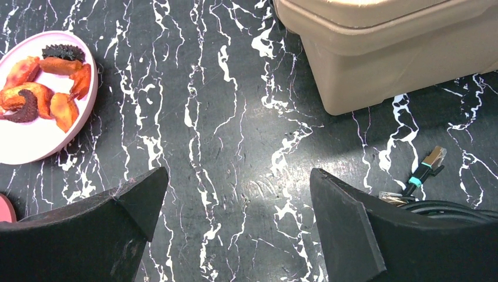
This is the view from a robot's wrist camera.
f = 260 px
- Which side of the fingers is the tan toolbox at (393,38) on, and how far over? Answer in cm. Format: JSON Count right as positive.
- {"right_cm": 7.5}
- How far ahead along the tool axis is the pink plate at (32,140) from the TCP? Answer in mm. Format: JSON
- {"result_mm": 154}
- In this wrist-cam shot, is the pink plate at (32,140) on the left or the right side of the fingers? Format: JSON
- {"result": "left"}
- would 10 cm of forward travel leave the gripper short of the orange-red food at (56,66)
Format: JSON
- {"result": true}
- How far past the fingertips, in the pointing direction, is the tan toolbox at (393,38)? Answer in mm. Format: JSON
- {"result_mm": 29}
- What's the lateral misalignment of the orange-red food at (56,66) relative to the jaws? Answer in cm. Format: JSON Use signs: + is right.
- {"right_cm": -25.8}
